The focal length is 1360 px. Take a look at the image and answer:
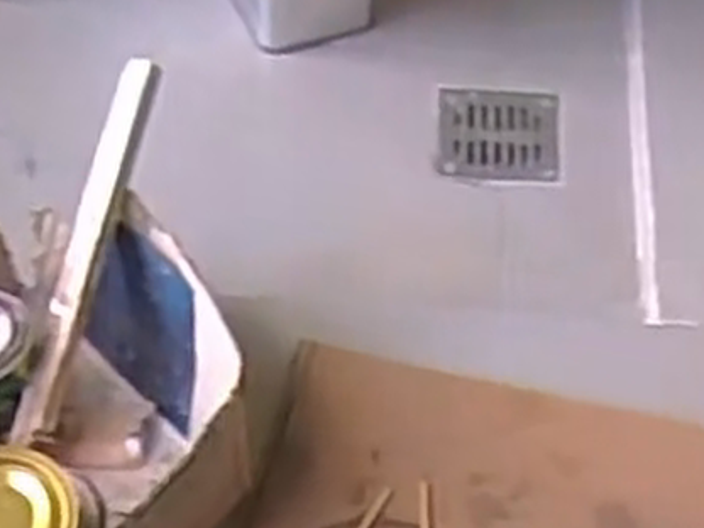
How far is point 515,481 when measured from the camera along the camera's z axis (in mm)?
866

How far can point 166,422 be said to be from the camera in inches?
35.21

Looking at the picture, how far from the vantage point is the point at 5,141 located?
3.603 ft

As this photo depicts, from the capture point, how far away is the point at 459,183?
1093 mm

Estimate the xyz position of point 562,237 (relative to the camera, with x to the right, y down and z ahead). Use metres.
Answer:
(0.167, -0.021, 1.071)

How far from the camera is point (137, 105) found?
89.0 centimetres

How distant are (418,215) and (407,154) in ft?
0.22

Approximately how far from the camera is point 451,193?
42.69 inches

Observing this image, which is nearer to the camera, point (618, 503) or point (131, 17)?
point (618, 503)

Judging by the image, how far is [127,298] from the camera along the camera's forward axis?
907mm

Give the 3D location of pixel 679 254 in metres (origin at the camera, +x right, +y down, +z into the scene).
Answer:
(0.248, -0.007, 1.016)

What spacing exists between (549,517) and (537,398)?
83 mm

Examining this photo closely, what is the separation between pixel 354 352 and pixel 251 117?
27.8cm

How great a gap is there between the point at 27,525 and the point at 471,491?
0.984 ft

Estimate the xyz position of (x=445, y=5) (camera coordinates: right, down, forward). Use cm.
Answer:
(10.0, -27.3, 144.3)

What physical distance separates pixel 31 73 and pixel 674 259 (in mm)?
535

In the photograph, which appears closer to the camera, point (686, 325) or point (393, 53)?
point (686, 325)

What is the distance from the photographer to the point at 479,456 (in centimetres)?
87.9

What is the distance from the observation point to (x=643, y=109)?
1081 millimetres

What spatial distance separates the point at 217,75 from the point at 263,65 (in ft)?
0.13

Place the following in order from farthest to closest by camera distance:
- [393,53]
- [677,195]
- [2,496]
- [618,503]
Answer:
1. [393,53]
2. [677,195]
3. [618,503]
4. [2,496]

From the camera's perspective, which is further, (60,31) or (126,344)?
(60,31)

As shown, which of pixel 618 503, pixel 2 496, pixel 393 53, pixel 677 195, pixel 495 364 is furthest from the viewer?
pixel 393 53
